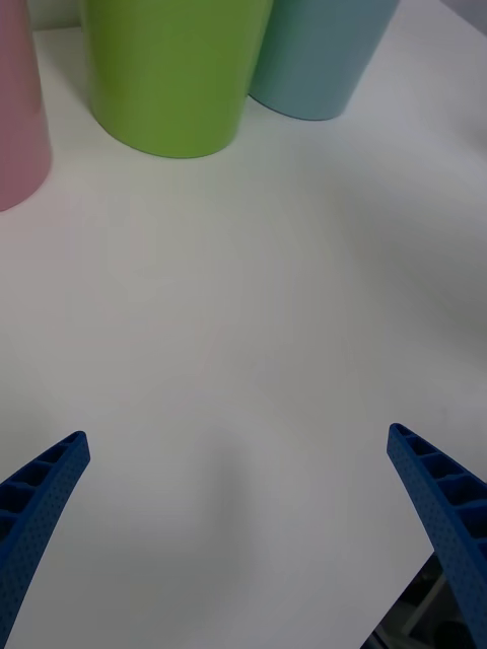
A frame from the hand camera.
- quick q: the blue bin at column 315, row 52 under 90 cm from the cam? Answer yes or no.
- Yes.
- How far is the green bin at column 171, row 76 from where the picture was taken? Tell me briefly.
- It's 31.3 cm away.
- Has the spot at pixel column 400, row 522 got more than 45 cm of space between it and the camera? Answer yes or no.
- No.
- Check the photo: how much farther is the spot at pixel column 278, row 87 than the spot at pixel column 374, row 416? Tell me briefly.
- The spot at pixel column 278, row 87 is 14.6 cm farther back.
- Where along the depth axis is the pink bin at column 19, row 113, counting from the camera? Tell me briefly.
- That's 26.8 cm.
